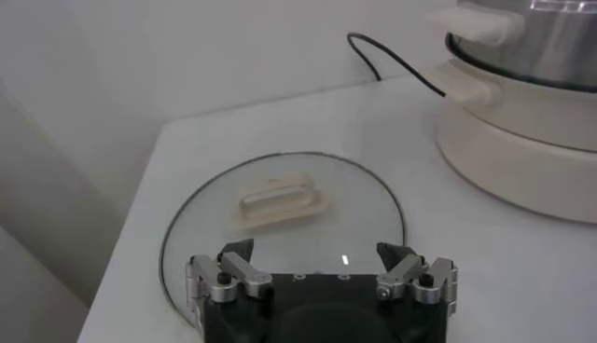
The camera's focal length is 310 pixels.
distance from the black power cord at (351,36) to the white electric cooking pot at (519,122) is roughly 12.7in
